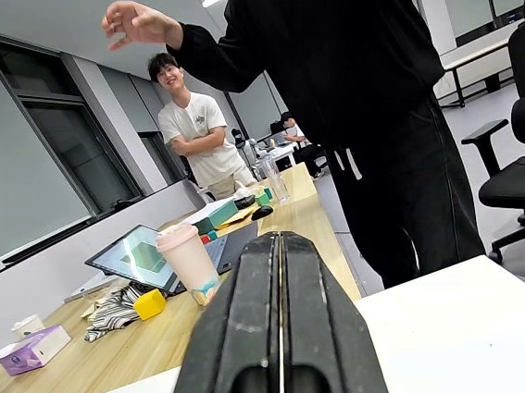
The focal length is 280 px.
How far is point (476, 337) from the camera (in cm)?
27.9
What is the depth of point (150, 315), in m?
0.695
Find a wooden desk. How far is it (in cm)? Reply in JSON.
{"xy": [84, 366], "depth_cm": 61.3}
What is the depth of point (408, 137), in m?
0.654
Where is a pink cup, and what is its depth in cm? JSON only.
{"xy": [188, 260], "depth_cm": 56.5}
